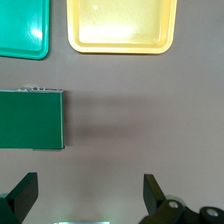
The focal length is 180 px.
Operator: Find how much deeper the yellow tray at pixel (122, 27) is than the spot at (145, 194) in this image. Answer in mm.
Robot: 327
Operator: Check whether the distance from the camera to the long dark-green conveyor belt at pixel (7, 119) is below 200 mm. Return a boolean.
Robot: False
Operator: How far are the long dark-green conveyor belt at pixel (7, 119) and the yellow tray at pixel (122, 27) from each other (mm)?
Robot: 372
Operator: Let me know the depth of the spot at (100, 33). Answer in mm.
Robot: 468
